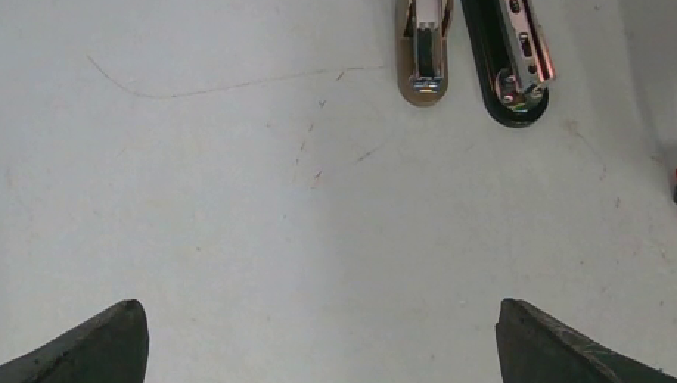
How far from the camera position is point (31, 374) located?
9.4 centimetres

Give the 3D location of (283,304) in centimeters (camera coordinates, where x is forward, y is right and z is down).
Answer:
(33.6, -2.9, 6.1)

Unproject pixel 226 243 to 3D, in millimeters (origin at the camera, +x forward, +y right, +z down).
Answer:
(338, -60, 28)

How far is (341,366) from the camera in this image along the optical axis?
1.096 feet

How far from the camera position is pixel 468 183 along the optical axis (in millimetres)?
361

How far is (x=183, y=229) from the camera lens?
0.337 meters

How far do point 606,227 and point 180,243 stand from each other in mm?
241

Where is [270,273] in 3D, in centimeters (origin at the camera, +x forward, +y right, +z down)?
(33.8, -3.7, 4.4)

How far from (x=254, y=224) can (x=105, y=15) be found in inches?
5.59

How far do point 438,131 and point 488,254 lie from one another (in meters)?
0.075

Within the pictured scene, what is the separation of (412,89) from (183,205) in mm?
142

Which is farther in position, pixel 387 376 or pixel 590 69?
pixel 590 69

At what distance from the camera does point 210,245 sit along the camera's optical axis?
0.337 meters

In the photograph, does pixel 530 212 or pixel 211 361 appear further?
pixel 530 212

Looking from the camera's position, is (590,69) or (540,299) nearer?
(540,299)

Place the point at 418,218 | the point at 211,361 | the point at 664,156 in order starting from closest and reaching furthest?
1. the point at 211,361
2. the point at 418,218
3. the point at 664,156

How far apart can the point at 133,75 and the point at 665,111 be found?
309 millimetres

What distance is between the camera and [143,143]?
1.124 feet

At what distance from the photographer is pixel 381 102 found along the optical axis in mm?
363

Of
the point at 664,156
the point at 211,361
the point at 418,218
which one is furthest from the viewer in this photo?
the point at 664,156

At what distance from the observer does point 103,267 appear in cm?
32.8

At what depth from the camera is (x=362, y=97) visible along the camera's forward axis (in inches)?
14.26

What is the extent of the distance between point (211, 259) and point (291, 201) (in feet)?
0.175
